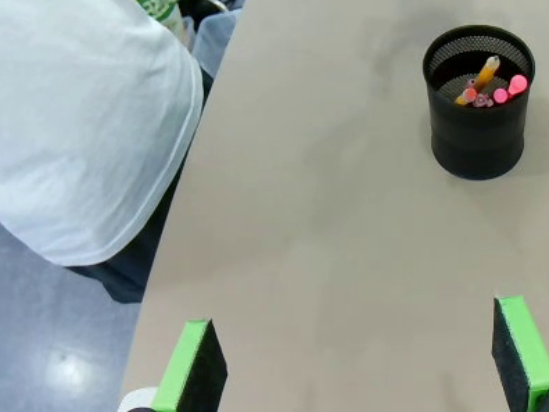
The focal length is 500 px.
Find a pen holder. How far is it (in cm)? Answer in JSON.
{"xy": [477, 142], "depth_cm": 37.1}
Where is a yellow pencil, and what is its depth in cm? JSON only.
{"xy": [492, 63], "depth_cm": 36.4}
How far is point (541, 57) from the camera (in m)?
0.467
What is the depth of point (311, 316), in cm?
38.9
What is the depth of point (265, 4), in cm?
59.1
